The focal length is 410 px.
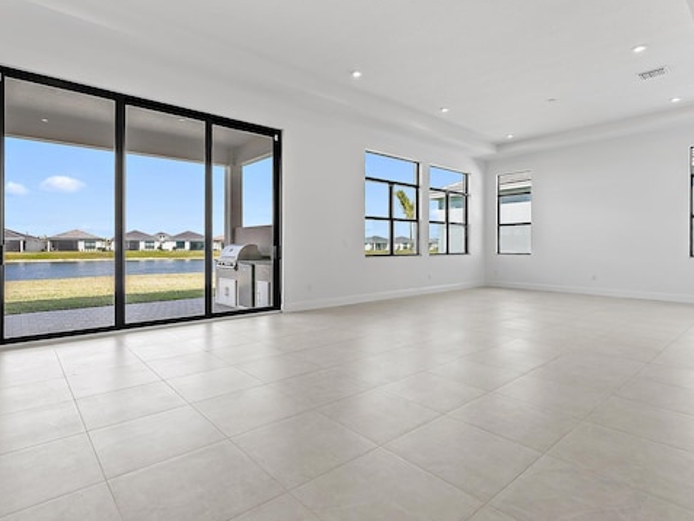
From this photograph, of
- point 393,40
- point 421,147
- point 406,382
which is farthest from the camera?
point 421,147

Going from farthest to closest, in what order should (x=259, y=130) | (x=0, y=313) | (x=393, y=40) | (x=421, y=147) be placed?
(x=421, y=147)
(x=259, y=130)
(x=393, y=40)
(x=0, y=313)

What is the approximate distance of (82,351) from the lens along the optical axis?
3.93 meters

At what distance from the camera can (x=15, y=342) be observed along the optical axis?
407 cm

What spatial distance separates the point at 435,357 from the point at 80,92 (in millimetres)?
4799

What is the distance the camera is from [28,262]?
524 cm

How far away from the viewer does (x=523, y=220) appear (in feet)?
33.1

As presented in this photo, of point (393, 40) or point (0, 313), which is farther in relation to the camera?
point (393, 40)

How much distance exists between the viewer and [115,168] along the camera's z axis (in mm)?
4730

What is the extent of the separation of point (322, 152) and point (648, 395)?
5.44 meters

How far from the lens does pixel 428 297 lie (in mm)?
8422

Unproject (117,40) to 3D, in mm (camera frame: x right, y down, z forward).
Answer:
(-2519, -2410, 4332)

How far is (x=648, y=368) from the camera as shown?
11.8 ft

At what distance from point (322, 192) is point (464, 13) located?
342 centimetres

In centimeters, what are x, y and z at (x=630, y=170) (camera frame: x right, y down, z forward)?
(560, -178, 841)

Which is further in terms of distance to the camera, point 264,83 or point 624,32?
point 264,83

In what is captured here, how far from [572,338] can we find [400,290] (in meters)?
3.95

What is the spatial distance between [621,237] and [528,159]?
2.67 meters

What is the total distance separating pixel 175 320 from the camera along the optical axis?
5.27m

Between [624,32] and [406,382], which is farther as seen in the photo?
[624,32]

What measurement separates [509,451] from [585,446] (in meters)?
0.42

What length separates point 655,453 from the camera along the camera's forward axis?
213cm

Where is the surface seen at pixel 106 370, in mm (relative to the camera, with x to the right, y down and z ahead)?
(-2023, 921, 3358)
